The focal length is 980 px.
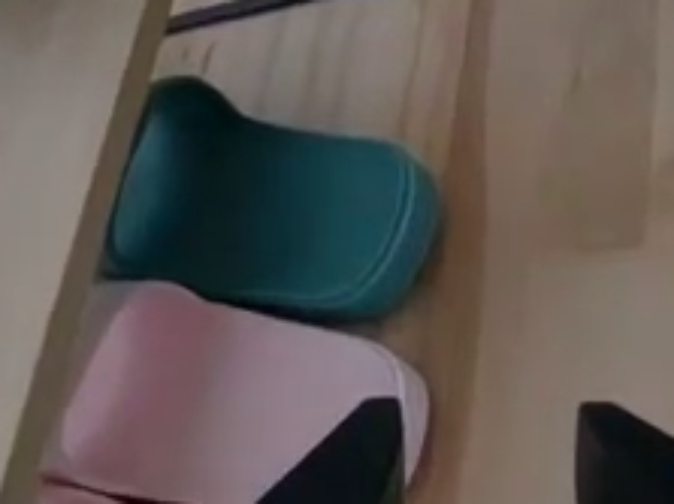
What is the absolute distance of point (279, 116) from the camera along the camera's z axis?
20.23 inches

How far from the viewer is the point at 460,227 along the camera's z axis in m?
0.423

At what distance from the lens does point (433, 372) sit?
0.399 metres

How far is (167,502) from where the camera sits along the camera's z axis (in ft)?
1.346

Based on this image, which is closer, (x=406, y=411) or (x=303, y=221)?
(x=406, y=411)

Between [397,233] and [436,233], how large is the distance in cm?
3.1

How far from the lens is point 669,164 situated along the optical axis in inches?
14.99

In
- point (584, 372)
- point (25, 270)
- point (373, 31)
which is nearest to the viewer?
point (25, 270)

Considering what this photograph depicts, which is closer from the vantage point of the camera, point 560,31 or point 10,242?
point 10,242

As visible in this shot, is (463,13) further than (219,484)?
Yes

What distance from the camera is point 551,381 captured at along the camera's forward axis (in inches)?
14.52

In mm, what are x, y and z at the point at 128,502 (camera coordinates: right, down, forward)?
(-89, 107, 421)

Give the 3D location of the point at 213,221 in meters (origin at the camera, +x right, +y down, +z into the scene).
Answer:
(-0.057, -0.014, 0.463)

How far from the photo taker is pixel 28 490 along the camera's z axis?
0.296 metres

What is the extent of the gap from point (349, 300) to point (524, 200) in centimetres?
8.5

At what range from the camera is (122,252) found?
0.481 metres

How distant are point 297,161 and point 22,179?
139 mm

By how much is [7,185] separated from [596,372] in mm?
223

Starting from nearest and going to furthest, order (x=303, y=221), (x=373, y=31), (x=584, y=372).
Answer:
(x=584, y=372) → (x=303, y=221) → (x=373, y=31)

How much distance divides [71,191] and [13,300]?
40mm

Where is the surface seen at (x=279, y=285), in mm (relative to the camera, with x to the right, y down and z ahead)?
(-24, 15, 426)

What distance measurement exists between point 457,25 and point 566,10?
5.6 centimetres

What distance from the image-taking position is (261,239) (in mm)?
444
